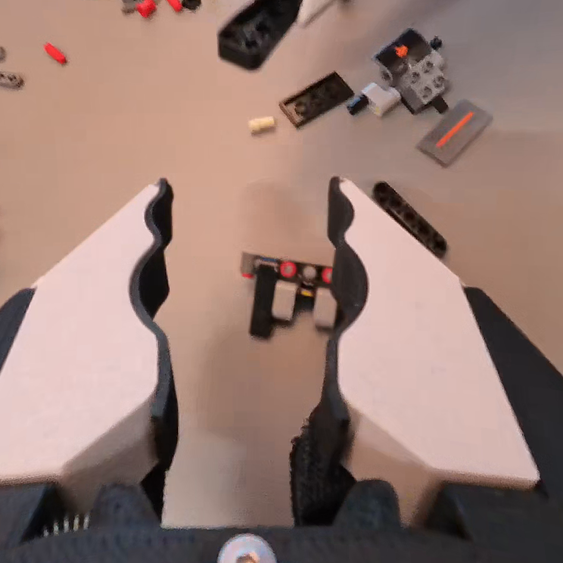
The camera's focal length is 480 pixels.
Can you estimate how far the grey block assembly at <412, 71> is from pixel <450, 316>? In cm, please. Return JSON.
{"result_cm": 15.3}
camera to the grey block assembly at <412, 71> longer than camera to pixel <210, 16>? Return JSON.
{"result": false}
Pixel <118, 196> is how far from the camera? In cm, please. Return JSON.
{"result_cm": 21.6}
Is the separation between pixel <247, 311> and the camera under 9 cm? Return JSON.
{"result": false}
